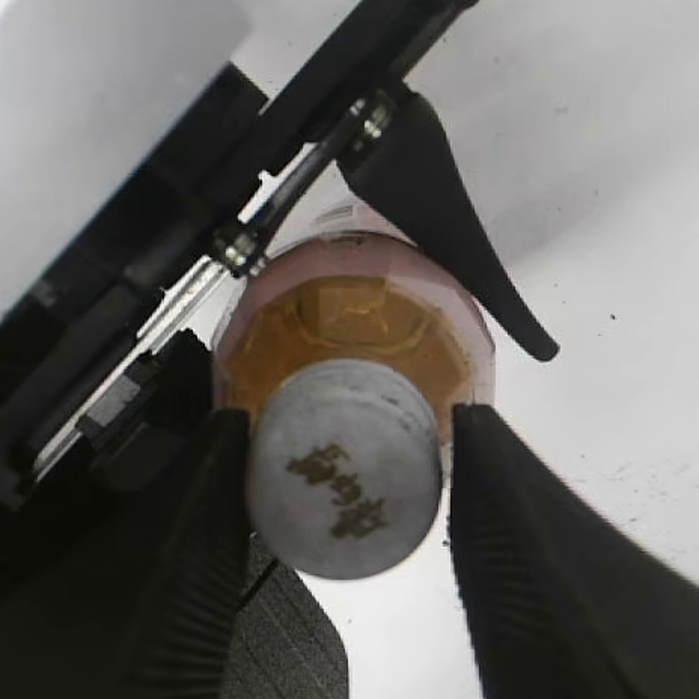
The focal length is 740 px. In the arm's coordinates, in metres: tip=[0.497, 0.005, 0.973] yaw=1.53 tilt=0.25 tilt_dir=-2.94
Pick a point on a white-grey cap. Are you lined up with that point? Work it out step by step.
White-grey cap: pixel (345, 454)
Spot straight below the gripper: (353, 464)
Offset right in the picture ≈ 0.000 m
Offset up in the picture ≈ 0.008 m
Picture right, in the arm's axes = (cos(yaw), sin(yaw)) = (cos(1.53), sin(1.53)) = (0.041, 0.999)
Picture up, in the arm's axes = (-sin(yaw), cos(yaw)) = (-0.999, 0.041)
Move = offset right * picture right + offset up * picture up = 0.000 * (0.041, 0.999) + 0.008 * (-0.999, 0.041) = (-0.008, 0.000) m
New position = tip + move = (0.497, 0.005) + (-0.008, 0.000) = (0.489, 0.005) m
Distance to move = sqrt((-0.008)^2 + 0.000^2) = 0.008 m
Lined up (within 0.02 m)? 0.008 < 0.02, so yes
